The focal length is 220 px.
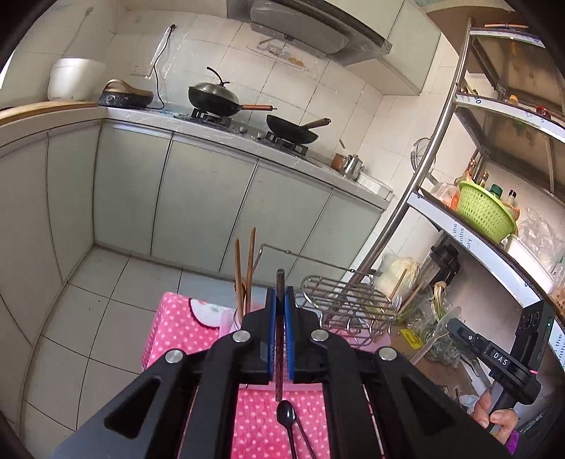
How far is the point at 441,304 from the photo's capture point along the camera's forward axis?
0.556 m

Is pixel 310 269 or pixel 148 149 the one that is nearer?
pixel 148 149

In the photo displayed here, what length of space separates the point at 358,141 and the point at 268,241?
1080mm

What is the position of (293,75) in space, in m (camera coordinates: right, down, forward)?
(0.086, -1.102, 1.155)

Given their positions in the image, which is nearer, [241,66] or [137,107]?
[137,107]

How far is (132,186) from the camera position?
821 millimetres

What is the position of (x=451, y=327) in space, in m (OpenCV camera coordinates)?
(0.219, 0.113, 0.197)

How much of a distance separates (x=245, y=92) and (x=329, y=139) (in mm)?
691

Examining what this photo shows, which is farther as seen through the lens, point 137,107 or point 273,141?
point 273,141

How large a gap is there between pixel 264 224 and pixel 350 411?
1050 mm

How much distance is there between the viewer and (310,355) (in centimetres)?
7.2

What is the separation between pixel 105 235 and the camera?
0.910 metres

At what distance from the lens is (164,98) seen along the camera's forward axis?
1.053 metres

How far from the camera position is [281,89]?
1204mm

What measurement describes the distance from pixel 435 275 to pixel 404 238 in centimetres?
40.1

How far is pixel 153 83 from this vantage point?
96.3 cm

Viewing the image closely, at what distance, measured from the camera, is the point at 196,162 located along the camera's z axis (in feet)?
2.779

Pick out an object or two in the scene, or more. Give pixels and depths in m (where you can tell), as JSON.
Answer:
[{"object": "pink dotted cloth", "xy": [177, 325], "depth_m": 0.362}, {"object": "dark stick", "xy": [280, 282]}]
